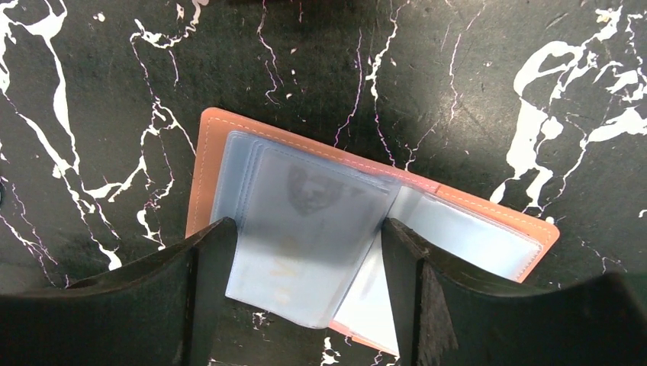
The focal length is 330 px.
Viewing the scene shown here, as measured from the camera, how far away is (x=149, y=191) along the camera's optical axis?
0.16m

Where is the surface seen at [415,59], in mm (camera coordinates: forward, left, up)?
(118, -33, 46)

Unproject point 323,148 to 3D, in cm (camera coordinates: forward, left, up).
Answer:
(13.5, 0.0, 1.6)

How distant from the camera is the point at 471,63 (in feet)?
0.38

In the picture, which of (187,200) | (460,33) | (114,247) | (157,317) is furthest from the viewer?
(114,247)

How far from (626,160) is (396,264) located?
0.10 metres

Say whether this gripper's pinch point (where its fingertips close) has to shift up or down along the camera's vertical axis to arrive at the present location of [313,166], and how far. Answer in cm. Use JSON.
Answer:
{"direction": "up", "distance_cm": 2.6}

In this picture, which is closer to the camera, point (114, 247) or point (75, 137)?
point (75, 137)

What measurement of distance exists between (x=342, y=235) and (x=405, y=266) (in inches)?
1.75

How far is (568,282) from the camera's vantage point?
157 millimetres

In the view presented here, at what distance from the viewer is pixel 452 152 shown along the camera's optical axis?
0.13m

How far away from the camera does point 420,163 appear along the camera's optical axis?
0.14 meters

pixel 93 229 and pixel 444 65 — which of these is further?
pixel 93 229

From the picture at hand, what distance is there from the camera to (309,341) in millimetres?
202

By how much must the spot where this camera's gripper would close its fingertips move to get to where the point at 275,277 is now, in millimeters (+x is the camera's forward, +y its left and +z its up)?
(13, 16, -27)

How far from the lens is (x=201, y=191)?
15.4 centimetres

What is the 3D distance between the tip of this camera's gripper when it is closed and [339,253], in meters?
0.02

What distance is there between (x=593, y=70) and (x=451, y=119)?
0.05 metres

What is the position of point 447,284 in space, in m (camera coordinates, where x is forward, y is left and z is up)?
(0.073, -0.027, -0.022)

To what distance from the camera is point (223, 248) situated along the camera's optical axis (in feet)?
0.42

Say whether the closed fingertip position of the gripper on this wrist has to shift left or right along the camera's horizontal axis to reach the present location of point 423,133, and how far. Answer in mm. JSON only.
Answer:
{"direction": "right", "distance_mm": 47}

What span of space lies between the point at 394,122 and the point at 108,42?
0.12 m

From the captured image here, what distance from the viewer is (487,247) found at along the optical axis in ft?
0.47

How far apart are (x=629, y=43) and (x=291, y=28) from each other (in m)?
0.11

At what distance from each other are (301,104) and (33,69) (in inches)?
4.47

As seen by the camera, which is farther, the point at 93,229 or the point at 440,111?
the point at 93,229

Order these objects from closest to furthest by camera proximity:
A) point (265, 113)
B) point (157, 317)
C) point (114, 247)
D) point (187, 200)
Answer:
point (157, 317)
point (265, 113)
point (187, 200)
point (114, 247)
